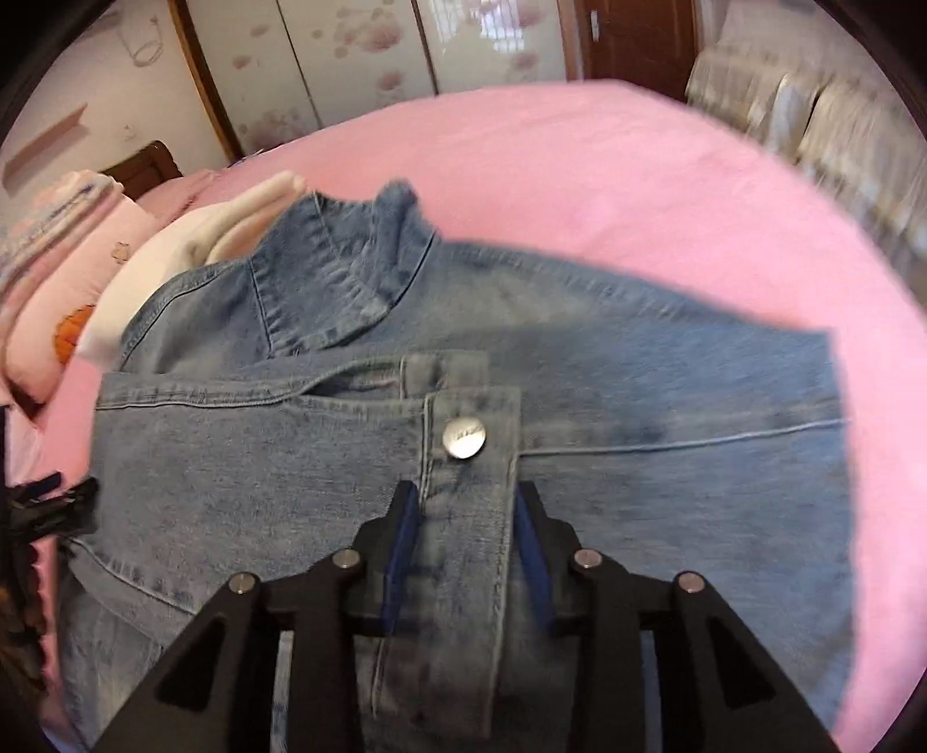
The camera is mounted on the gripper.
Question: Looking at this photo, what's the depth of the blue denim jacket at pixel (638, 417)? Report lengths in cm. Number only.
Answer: 14.3

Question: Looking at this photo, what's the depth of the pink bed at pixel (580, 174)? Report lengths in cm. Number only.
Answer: 29.5

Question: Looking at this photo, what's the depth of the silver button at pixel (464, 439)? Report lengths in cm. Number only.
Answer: 14.3

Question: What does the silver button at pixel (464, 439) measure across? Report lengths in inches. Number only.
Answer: 0.7

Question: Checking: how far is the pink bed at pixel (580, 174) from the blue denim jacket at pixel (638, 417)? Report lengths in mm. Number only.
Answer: 285

